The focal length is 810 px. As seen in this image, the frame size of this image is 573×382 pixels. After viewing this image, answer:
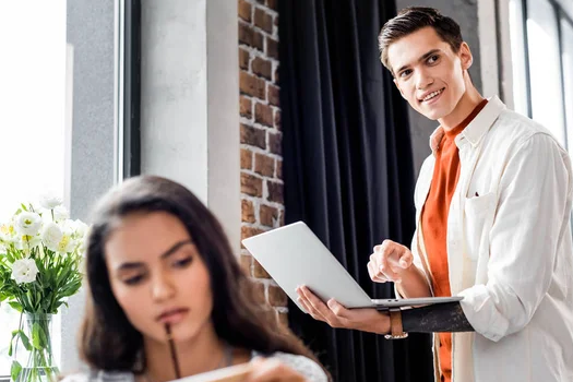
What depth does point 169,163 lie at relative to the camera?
239cm

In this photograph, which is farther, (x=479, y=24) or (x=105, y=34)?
(x=479, y=24)

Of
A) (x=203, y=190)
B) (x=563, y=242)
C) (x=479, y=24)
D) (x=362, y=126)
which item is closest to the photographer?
(x=563, y=242)

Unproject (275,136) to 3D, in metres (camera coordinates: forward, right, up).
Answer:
(2.62, -0.04, 0.18)

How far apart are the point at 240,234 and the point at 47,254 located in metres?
0.66

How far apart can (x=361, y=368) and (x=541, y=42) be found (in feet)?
10.2

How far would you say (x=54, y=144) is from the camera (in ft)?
7.47

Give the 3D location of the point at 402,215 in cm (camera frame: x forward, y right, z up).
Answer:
(294, 42, -9)

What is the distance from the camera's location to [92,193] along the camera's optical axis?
235 centimetres

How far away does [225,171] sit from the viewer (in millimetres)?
2358

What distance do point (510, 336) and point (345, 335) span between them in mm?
793

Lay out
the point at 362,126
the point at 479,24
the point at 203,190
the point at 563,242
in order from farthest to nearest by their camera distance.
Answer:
the point at 479,24 > the point at 362,126 > the point at 203,190 > the point at 563,242

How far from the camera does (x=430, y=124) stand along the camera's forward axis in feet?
10.7

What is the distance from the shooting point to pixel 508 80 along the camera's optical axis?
3542 millimetres

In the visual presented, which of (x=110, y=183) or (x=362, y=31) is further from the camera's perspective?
(x=362, y=31)

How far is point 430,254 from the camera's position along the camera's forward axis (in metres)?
2.07

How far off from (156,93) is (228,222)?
0.48 meters

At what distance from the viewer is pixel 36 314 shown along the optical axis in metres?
1.86

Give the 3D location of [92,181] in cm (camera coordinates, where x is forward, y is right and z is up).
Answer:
(237, -57, 3)

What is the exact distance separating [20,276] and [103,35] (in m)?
0.96

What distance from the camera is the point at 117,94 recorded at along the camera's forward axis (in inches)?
97.2

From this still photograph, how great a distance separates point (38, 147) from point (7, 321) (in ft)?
1.59
